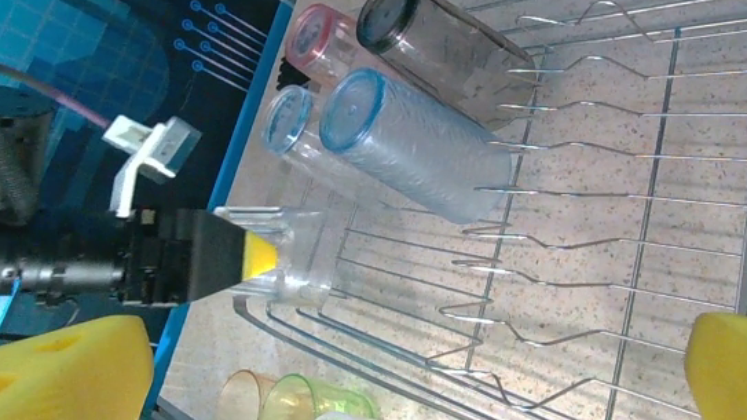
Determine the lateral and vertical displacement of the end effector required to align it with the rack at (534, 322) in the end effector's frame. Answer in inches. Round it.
Right 4 inches, down 9 inches.
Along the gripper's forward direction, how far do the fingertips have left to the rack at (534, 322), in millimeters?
233 millimeters.
